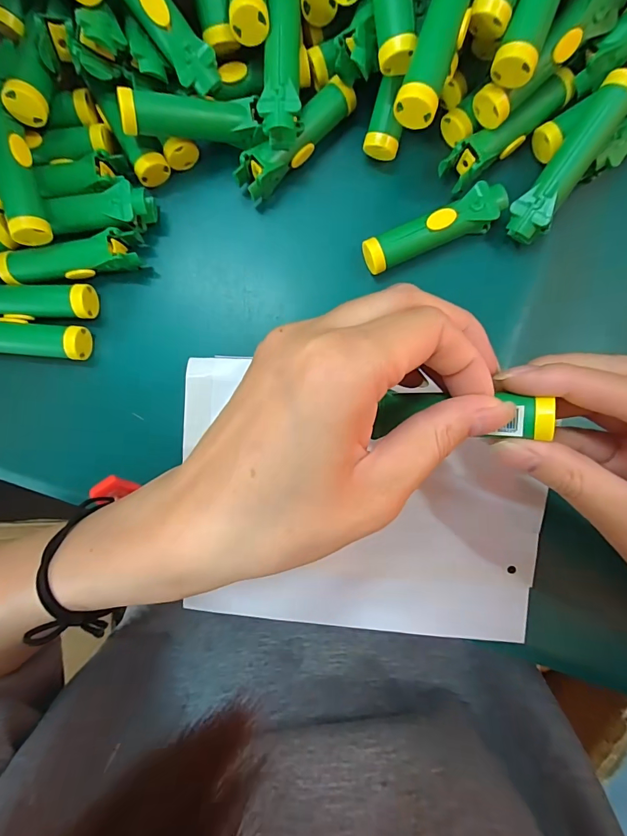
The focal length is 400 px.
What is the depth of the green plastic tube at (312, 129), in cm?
23.1
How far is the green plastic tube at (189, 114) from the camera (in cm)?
21.7
